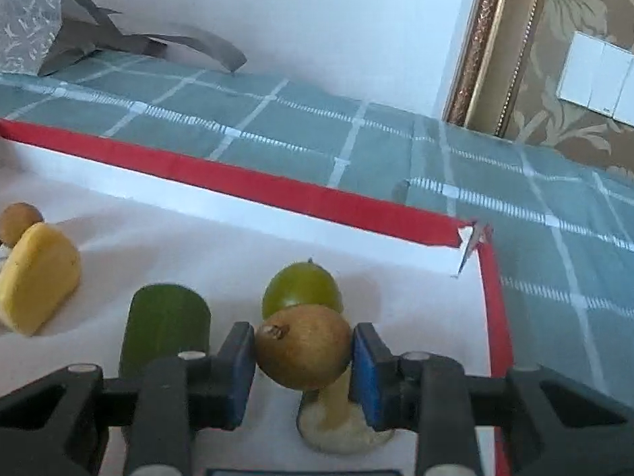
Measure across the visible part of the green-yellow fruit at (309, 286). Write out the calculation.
Actual span: about 3.1 cm
Opposite edges: (264, 291), (336, 284)
Span in pixels = sqrt((336 - 264)^2 + (291 - 284)^2) = 72 px
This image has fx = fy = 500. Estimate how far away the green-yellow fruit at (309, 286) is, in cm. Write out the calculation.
Depth = focal length * actual span / span in pixels = 500 * 3.1 / 72 = 21.5 cm
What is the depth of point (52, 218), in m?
0.26
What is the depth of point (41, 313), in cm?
19.3
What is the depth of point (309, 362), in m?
0.13
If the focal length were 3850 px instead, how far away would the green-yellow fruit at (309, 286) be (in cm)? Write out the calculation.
Depth = focal length * actual span / span in pixels = 3850 * 3.1 / 72 = 165.8 cm
